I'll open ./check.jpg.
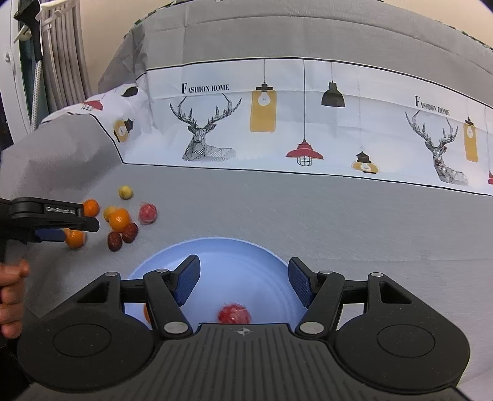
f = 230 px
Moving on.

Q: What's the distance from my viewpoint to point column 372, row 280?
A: 0.082 metres
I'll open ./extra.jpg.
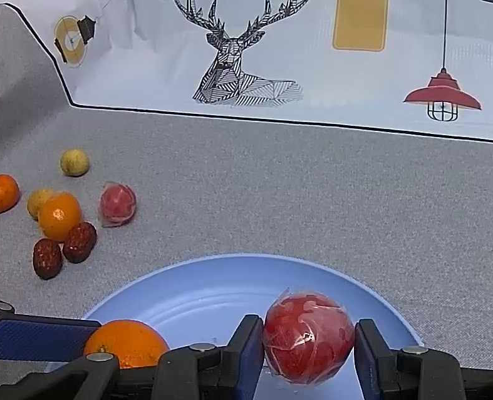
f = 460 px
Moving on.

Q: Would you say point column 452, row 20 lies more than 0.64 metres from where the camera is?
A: no
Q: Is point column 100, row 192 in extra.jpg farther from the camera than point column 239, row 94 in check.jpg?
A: no
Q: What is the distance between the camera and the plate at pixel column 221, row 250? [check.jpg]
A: 0.277 metres
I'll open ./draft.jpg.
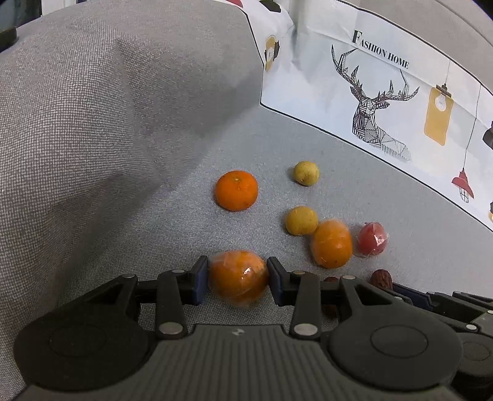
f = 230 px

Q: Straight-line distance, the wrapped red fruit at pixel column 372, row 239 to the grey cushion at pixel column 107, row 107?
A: 0.219 metres
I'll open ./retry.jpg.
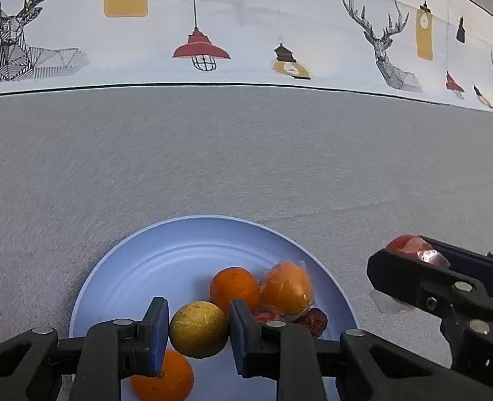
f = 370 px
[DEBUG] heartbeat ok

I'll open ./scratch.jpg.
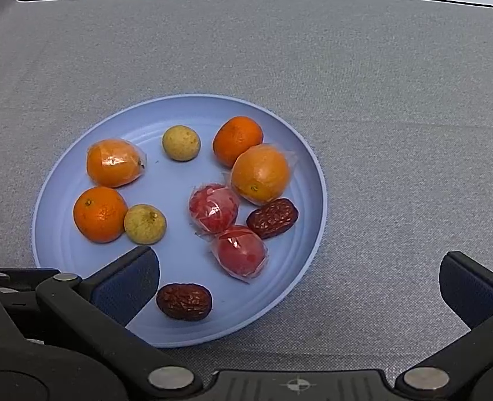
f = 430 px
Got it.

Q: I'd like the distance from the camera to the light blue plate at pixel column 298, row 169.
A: 0.293 metres
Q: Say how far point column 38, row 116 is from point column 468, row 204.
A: 0.376 metres
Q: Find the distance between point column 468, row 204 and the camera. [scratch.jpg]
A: 0.280 metres
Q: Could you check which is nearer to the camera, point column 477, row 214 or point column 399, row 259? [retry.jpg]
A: point column 399, row 259
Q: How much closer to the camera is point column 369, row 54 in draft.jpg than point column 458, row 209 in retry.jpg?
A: 0.131 metres
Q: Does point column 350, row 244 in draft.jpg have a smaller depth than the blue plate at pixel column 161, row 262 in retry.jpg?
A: yes
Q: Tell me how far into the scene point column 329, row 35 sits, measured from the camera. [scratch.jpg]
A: 0.407 metres
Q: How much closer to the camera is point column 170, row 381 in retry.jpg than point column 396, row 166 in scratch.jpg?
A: 0.122 metres
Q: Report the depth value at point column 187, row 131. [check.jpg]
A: 0.558 metres
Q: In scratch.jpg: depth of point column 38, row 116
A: 0.374 metres
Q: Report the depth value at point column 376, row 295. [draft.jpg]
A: 0.072 metres
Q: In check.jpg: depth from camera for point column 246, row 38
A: 0.469 metres
